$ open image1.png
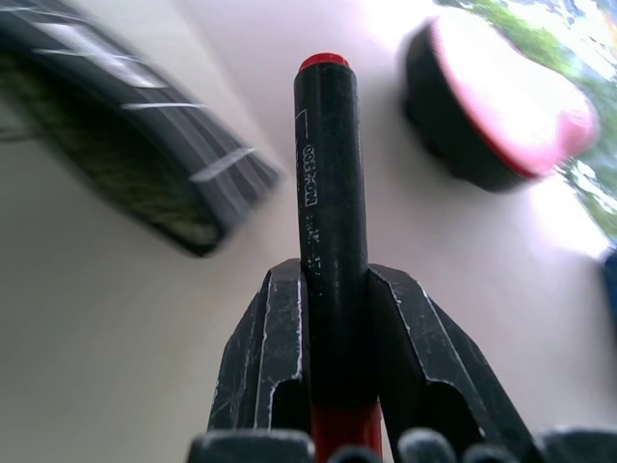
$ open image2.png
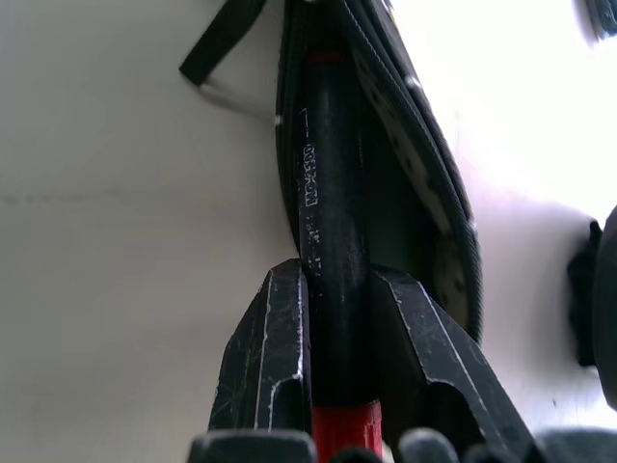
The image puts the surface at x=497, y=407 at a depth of 56 mm.
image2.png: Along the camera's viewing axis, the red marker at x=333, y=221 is 94 mm out.
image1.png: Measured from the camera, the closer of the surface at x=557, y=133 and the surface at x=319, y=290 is the surface at x=319, y=290.
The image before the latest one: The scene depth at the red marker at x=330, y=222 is 90 mm.
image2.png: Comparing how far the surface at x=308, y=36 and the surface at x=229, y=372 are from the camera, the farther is the surface at x=308, y=36.
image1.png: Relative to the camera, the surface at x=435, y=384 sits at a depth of 58 mm.
